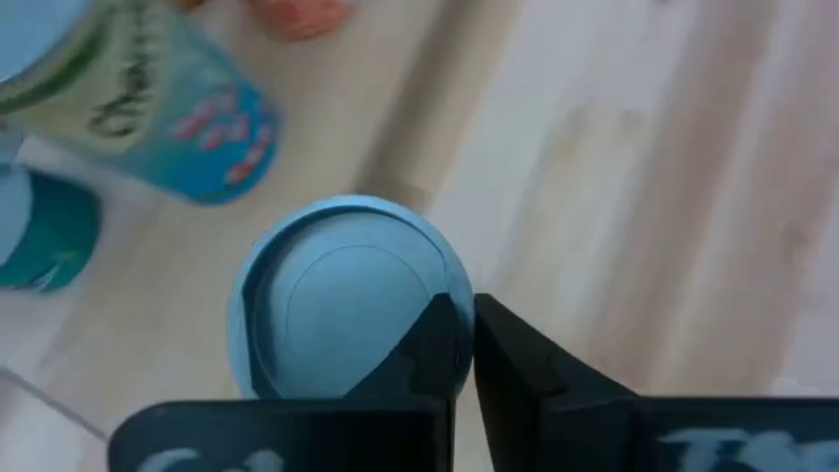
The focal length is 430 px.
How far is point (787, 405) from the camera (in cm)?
3.5
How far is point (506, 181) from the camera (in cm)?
21.8
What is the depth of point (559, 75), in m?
0.224
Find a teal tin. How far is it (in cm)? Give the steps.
Location: (350, 264)
Endpoints: (231, 296), (472, 296)
Size in pixels = 472 − 231 = 241 px
True size ≈ 5.7 cm
Depth = focal length × true size / size in pixels = 430 × 5.7 / 241 = 10.2 cm
